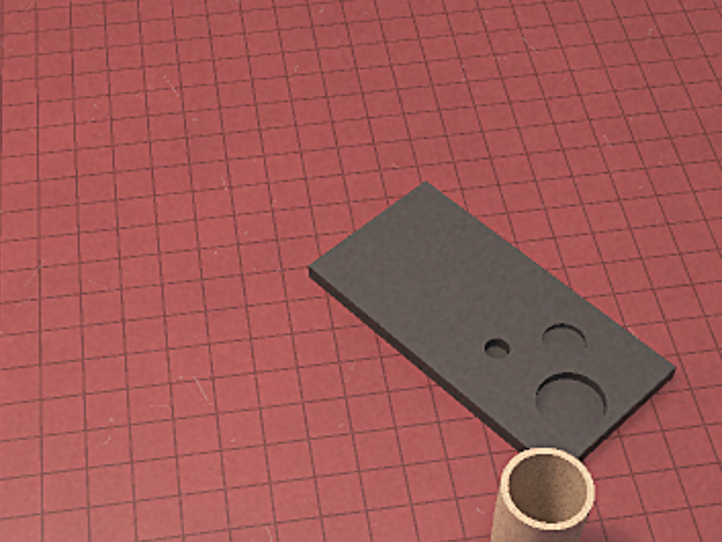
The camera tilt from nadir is 39°.
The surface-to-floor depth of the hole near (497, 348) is 0.7cm.
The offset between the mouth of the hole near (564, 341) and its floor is 0.4cm.
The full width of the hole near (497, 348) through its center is 1.3cm.
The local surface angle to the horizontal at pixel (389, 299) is 0°.
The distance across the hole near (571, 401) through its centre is 3.5cm.
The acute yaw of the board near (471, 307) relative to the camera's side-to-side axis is 46°.
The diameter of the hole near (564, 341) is 2.2cm.
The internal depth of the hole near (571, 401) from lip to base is 0.6cm.
